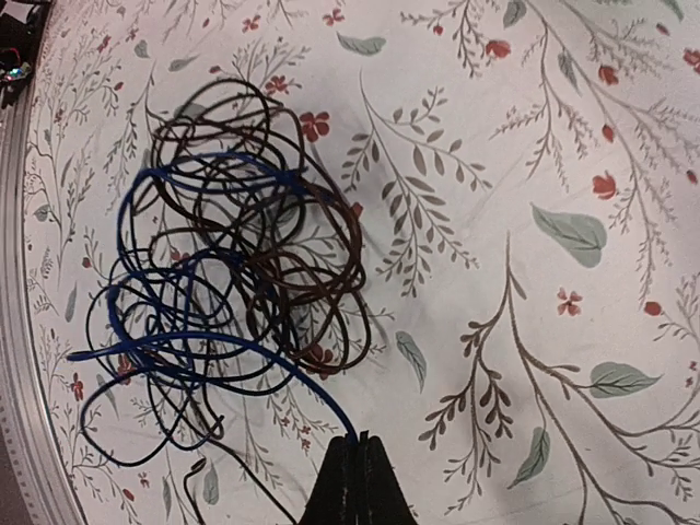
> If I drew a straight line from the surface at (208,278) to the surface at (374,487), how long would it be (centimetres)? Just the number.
13.2
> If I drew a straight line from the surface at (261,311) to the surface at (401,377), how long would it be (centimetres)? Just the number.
6.6
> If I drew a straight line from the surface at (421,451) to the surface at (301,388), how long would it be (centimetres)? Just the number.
5.6
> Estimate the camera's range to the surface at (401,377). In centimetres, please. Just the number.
13.9
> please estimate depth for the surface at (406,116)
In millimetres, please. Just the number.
152
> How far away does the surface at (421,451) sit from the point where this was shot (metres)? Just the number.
0.132
